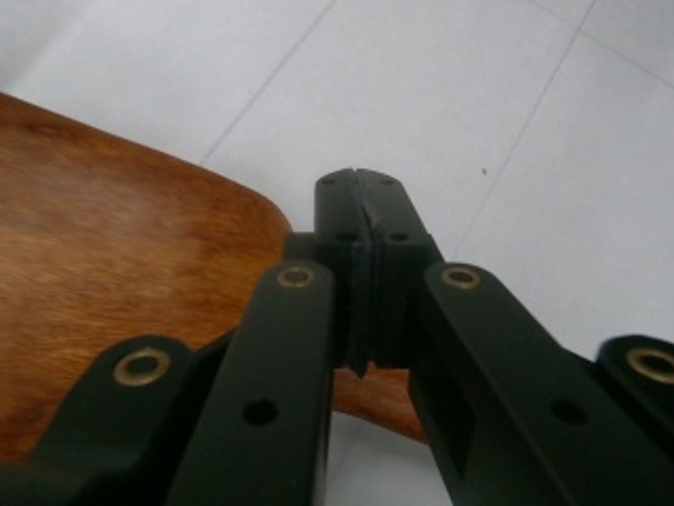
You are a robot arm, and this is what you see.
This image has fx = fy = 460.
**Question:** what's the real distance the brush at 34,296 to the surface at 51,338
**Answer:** around 1.0 cm

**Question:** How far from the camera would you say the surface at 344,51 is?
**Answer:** around 17.9 cm

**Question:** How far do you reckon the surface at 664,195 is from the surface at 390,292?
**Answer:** around 15.7 cm

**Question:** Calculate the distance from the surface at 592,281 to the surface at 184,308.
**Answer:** around 14.5 cm

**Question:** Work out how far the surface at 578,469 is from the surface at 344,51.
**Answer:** around 16.7 cm

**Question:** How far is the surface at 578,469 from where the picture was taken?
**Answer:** around 4.6 cm

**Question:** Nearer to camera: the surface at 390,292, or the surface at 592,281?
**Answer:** the surface at 390,292

